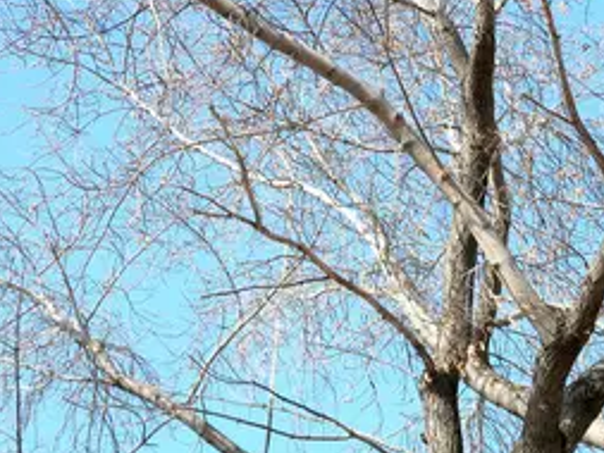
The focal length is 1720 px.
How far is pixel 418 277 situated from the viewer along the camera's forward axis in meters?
6.53

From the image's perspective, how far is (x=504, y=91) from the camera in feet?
22.0

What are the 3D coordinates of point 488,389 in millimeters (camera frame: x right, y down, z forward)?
(660, 580, 6117)

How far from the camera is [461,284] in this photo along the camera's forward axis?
20.5ft

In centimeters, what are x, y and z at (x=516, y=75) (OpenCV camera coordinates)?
(84, -59, 667)

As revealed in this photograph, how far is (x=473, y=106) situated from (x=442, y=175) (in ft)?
1.73

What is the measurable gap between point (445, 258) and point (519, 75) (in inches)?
32.0

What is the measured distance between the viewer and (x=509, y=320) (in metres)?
6.15

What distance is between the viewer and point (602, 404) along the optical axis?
18.1 ft

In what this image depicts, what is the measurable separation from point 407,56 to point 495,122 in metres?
0.51

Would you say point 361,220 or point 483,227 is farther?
point 361,220

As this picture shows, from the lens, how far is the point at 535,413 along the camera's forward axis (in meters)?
5.44

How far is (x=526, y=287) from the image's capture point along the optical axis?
543 cm

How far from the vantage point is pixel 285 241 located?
5.30 metres

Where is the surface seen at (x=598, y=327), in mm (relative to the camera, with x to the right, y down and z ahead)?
(1012, 347, 5870)

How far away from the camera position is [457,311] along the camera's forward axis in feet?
20.1

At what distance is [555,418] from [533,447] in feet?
0.40

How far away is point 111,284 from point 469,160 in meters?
1.37

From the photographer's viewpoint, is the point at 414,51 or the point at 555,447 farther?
the point at 414,51

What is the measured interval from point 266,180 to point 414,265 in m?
0.65
